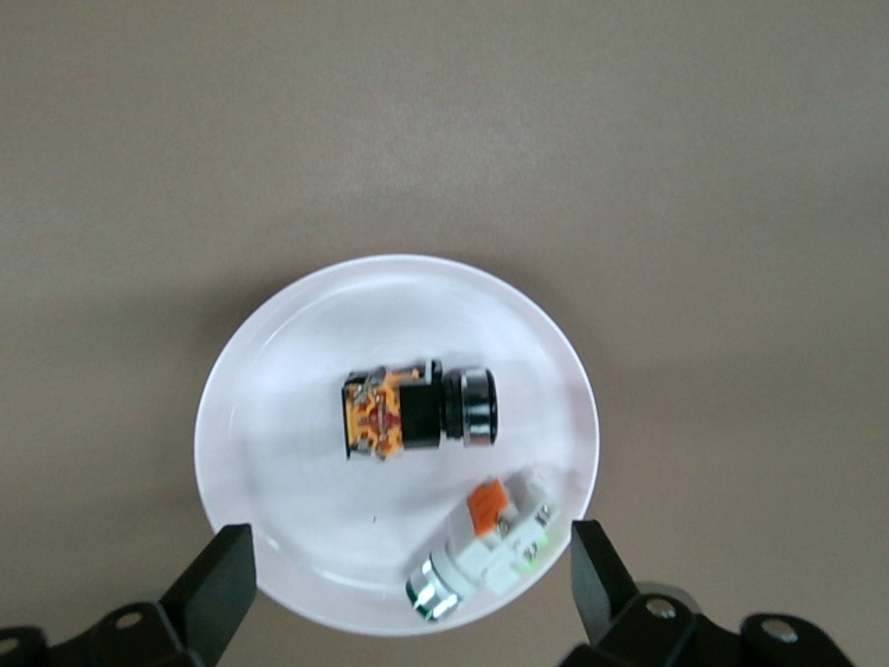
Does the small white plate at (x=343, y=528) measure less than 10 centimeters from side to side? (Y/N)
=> N
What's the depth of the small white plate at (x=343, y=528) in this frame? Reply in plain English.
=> The image puts the small white plate at (x=343, y=528) at a depth of 26.5 centimeters.
